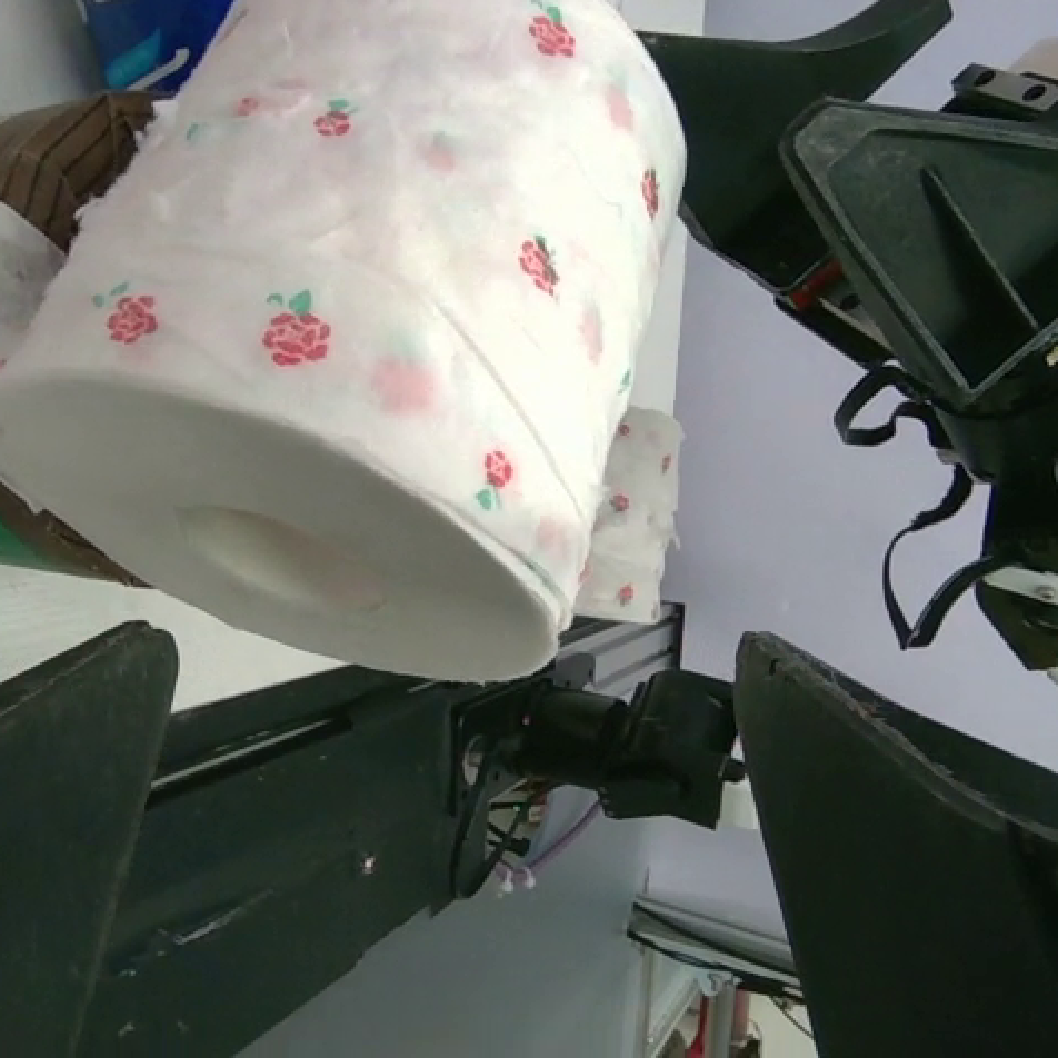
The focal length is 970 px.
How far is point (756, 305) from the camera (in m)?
0.838
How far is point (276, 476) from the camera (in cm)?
14.5
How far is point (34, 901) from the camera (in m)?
0.105
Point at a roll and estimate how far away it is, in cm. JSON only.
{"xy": [307, 396], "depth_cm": 13.4}
